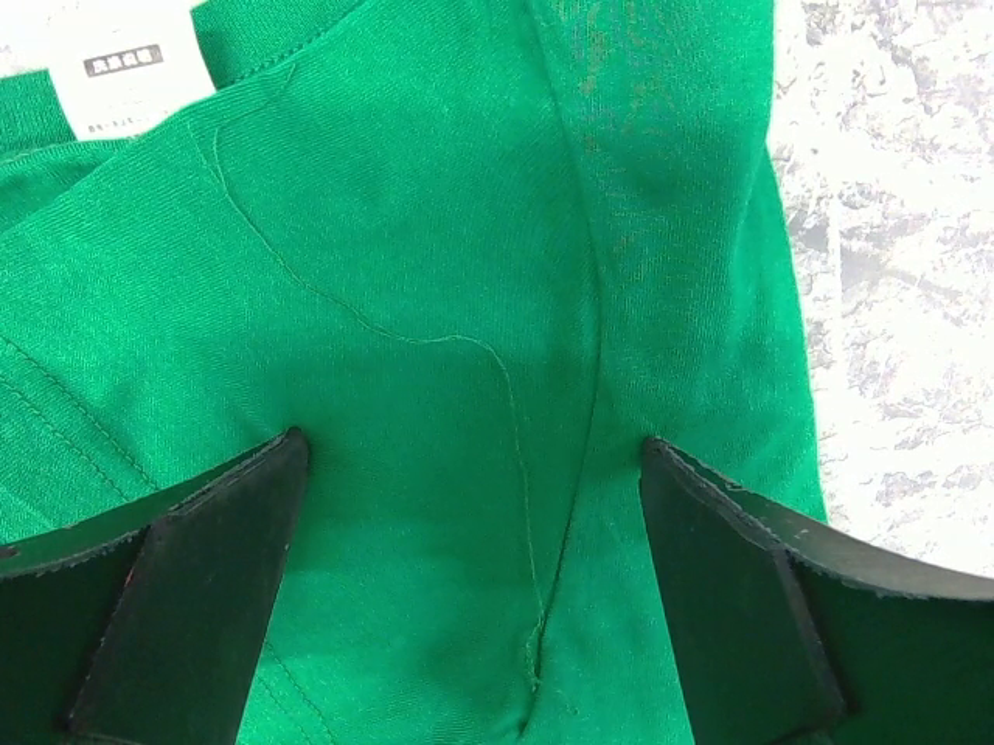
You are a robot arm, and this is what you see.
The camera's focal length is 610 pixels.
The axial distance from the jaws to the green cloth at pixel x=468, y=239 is 38 millimetres.
